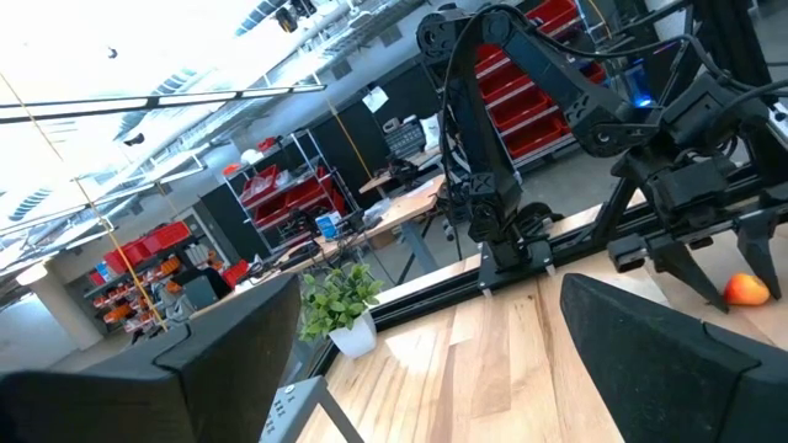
What lateral correction lines the TCP up with the fruit? A rough figure will do. -> right: 0.32 m
How far ahead along the tool axis is the fruit from the TCP? A rough figure will do. -> ~0.23 m
